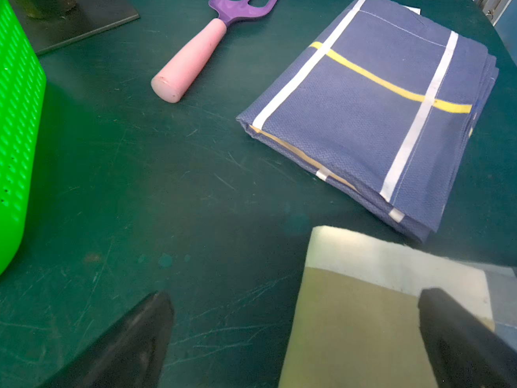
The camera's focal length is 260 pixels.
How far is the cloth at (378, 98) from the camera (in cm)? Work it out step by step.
Real span: about 17.1 cm
Opposite edges: (304, 50), (462, 152)
Span in pixels = sqrt((462 - 304)^2 + (152 - 50)^2) = 188 px
Depth = focal length * real span / span in pixels = 260 * 17.1 / 188 = 23.6 cm
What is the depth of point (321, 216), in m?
0.193
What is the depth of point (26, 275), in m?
0.163
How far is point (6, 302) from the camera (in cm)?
15.5
